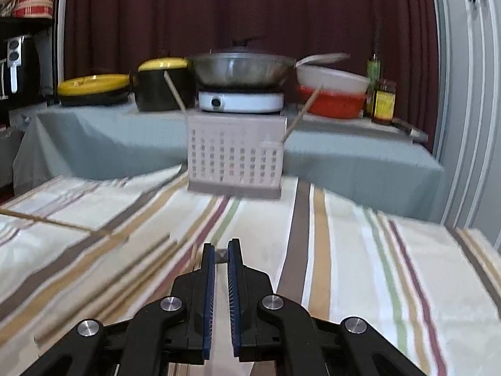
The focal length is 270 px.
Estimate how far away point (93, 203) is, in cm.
48.6
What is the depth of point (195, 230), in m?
0.408
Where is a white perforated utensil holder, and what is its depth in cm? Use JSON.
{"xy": [234, 152], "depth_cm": 48.4}
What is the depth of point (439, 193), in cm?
48.5
